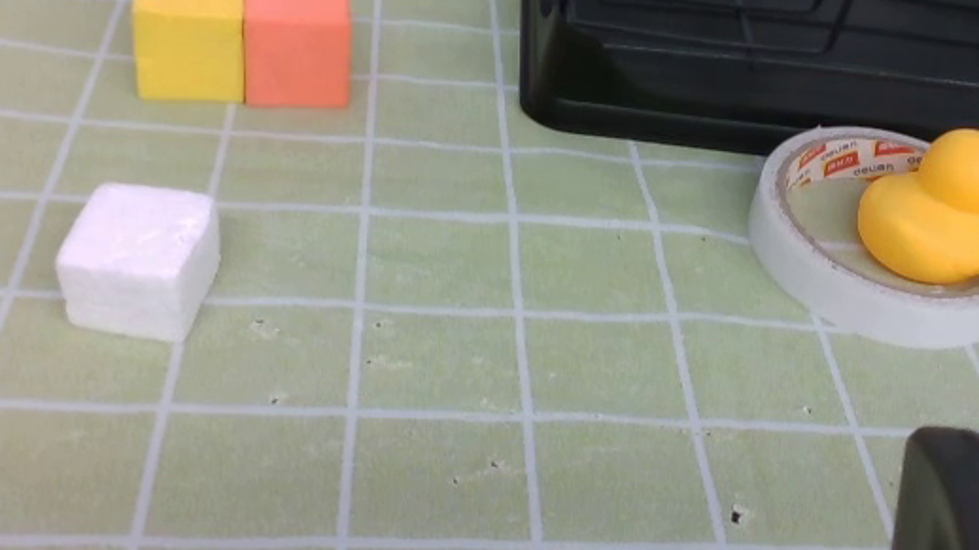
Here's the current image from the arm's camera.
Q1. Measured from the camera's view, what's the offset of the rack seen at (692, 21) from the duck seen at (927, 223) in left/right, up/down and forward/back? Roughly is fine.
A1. Left: 7 cm / up: 8 cm / forward: 8 cm

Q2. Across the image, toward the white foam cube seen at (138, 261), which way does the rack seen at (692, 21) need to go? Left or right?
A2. Left

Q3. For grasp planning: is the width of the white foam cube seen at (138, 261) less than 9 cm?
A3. Yes

